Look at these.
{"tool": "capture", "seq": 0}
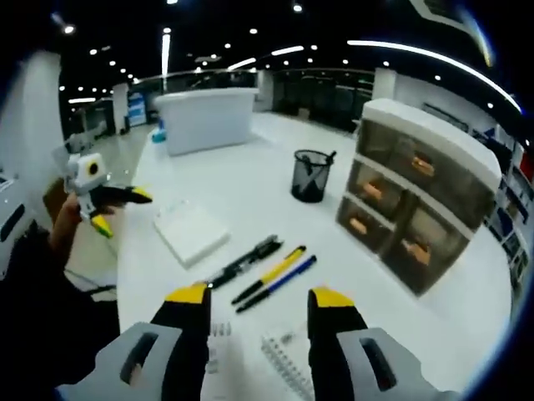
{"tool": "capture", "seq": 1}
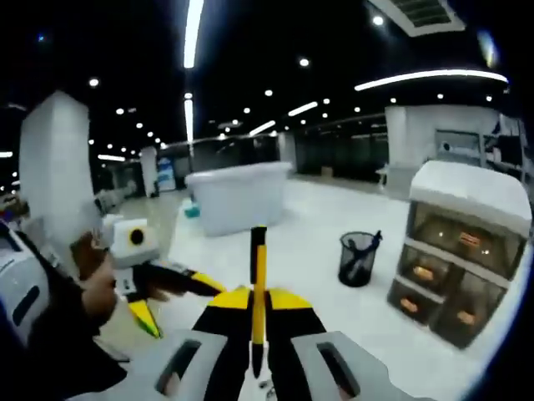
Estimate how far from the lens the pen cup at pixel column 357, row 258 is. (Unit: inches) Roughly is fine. It's about 12 inches away.
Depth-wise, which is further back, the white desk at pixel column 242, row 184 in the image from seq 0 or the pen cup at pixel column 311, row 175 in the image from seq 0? The white desk, I'd say.
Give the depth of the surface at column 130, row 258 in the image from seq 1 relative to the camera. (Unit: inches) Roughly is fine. 7 inches.
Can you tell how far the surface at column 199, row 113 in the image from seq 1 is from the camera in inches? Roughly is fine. Close to 169 inches.
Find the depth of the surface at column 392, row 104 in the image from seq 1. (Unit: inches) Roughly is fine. Roughly 132 inches from the viewpoint.
